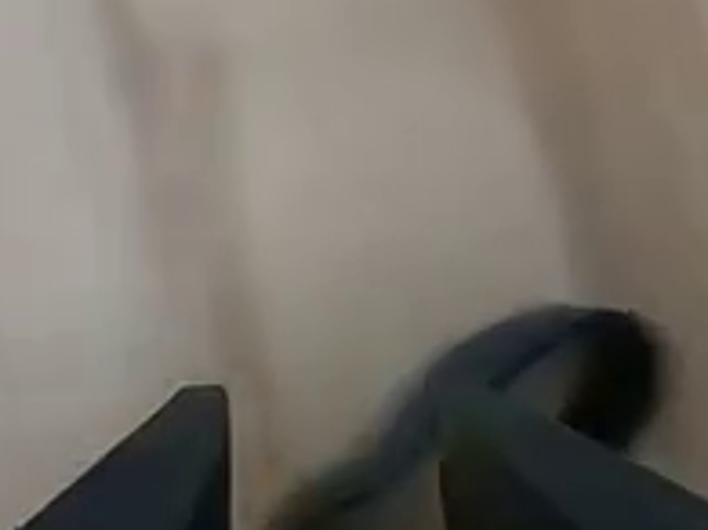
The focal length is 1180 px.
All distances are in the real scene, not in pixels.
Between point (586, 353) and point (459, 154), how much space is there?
2.8 cm

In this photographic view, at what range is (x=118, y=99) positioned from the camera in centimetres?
14.4

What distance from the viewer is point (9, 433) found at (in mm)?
141

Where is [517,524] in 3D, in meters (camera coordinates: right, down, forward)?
(0.012, 0.019, 0.089)

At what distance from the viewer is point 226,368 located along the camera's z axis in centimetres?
14.3

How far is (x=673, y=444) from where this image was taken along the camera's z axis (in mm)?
144

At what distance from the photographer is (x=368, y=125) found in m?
0.145

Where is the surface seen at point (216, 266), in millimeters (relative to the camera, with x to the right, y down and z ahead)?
(-17, 0, 143)

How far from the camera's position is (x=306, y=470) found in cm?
14.2

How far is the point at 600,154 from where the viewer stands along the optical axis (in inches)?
5.73

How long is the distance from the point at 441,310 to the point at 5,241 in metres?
0.054

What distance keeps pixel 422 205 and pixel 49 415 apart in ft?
0.172

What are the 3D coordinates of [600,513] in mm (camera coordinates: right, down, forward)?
(16, 16, 80)

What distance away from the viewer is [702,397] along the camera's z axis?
5.68 inches

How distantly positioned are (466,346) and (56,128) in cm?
5.7

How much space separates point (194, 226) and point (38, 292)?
0.021 metres

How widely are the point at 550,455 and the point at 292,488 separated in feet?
0.189

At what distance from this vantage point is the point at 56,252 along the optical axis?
143 millimetres
